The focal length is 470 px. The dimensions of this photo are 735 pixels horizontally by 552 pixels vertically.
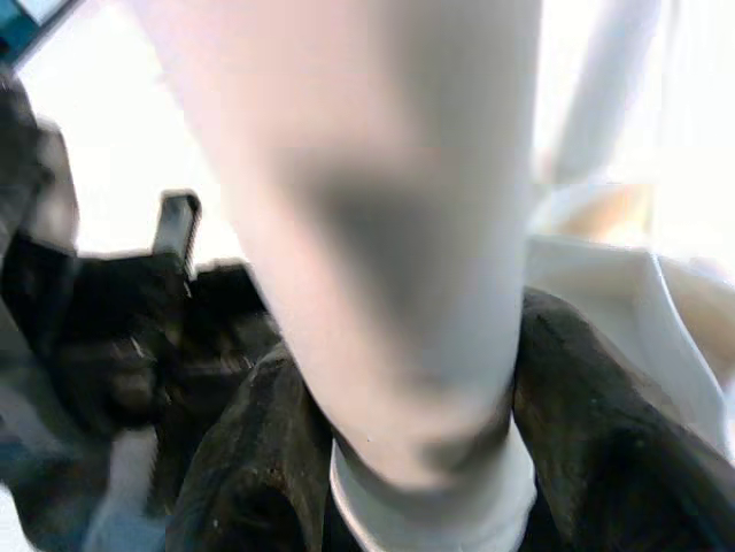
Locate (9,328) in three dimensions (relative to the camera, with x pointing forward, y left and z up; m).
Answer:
(0.081, 0.063, -0.010)

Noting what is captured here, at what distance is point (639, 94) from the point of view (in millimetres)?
242

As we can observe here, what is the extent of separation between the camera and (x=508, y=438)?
0.076 m

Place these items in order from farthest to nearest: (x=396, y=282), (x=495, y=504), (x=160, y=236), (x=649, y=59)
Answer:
(x=649, y=59) → (x=160, y=236) → (x=495, y=504) → (x=396, y=282)

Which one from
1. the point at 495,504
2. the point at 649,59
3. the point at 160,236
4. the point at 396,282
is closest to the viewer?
the point at 396,282

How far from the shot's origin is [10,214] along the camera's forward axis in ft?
0.265

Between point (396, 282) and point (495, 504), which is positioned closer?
point (396, 282)

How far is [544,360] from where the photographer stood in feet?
0.219

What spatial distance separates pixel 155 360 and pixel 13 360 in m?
0.024

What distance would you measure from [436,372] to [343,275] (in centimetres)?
1.8

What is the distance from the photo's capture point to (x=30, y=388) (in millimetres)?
97

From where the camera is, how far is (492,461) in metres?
0.076

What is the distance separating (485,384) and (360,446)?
21 millimetres

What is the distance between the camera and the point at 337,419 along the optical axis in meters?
0.068

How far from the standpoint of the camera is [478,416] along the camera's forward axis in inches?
2.68

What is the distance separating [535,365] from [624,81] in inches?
9.46

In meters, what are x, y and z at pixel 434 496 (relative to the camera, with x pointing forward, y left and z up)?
(0.077, -0.011, -0.037)

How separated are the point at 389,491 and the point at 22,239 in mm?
77

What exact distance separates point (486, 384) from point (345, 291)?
0.087 feet

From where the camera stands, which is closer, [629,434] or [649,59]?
[629,434]

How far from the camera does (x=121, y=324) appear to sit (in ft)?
0.301

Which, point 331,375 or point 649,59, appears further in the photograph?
point 649,59

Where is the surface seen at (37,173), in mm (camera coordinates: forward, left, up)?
(88, 62, 18)
